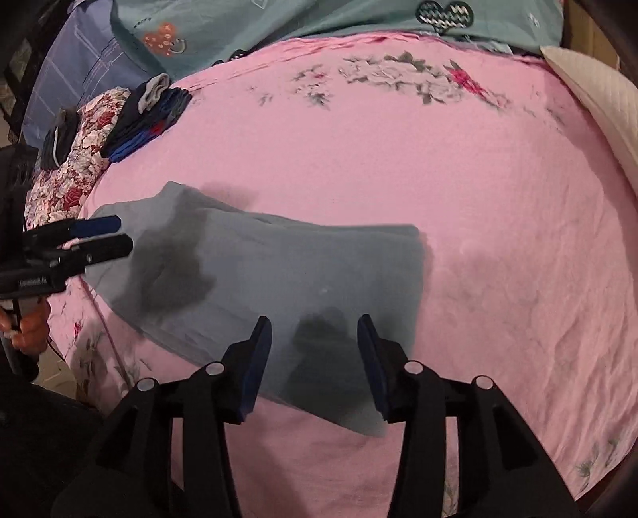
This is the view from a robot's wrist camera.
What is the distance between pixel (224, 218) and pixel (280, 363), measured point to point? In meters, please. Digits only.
0.137
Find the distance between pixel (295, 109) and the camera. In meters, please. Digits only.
0.299
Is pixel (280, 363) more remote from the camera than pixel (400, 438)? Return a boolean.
true
